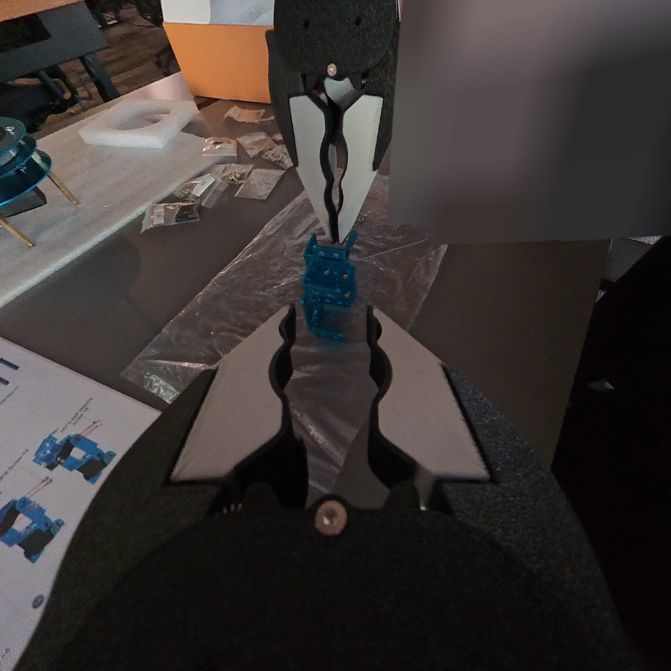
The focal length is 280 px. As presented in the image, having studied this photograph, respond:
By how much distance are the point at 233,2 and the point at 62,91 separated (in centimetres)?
167.8

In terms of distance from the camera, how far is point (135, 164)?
14.12 inches

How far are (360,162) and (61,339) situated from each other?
273 mm

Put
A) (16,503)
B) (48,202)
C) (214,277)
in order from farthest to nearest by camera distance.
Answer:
(48,202) → (214,277) → (16,503)

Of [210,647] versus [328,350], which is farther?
[328,350]

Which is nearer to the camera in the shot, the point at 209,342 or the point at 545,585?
the point at 545,585

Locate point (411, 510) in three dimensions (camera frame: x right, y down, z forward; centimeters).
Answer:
(1.4, 3.3, 5.3)

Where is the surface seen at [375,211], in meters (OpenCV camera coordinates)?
(0.042, -0.130, 0.295)

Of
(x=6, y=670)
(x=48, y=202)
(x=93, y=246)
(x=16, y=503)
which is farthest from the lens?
(x=48, y=202)

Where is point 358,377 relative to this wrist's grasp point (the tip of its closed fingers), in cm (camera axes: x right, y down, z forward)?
(1.6, 4.4, 4.7)

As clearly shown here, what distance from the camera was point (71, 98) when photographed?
4.883 ft

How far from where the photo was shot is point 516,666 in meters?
0.037

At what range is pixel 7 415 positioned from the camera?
19.6 cm

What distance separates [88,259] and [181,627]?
345mm

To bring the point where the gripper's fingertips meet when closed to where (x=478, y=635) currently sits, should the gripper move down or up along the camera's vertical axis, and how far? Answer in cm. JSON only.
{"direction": "down", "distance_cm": 5.6}

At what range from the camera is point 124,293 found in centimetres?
25.2

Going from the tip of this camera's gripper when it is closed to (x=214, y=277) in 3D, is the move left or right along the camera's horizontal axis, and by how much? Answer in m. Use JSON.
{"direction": "left", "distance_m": 0.111}

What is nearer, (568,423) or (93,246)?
(568,423)

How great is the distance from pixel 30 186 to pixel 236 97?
0.338 metres

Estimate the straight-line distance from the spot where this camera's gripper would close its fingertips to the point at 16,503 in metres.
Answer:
0.220

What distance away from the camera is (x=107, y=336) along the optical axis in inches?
8.97

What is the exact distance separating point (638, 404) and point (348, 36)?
278 mm

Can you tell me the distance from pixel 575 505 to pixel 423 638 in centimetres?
17.5

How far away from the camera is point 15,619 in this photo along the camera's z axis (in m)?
0.139

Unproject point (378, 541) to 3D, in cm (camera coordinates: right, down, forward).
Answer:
(0.7, 3.5, 4.9)

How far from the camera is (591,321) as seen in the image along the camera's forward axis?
22.6 cm

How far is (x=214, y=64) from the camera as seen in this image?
42.7 cm
